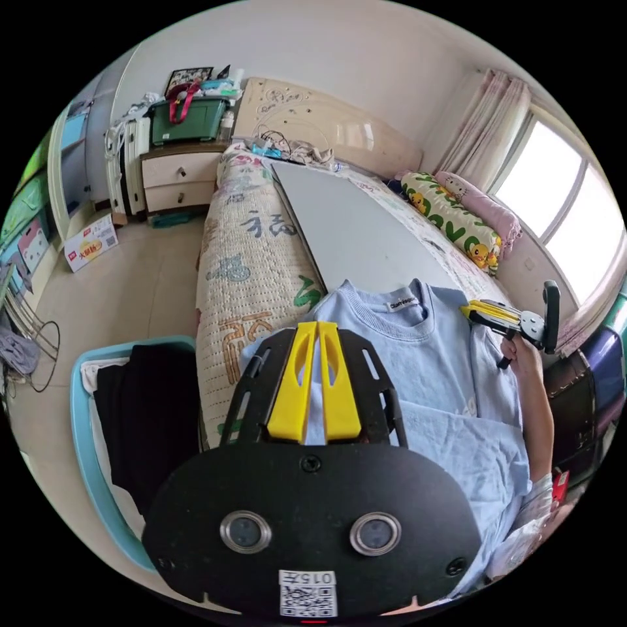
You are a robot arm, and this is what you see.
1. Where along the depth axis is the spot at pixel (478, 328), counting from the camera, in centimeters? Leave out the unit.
38.3
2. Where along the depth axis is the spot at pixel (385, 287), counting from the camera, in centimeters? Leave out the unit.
39.3
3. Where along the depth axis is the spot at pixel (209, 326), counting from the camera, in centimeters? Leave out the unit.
26.7
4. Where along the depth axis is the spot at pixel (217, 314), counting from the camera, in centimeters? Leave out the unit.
27.7
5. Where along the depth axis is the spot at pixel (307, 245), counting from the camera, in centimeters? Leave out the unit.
39.7
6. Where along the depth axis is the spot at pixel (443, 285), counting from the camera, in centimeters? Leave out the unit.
53.2
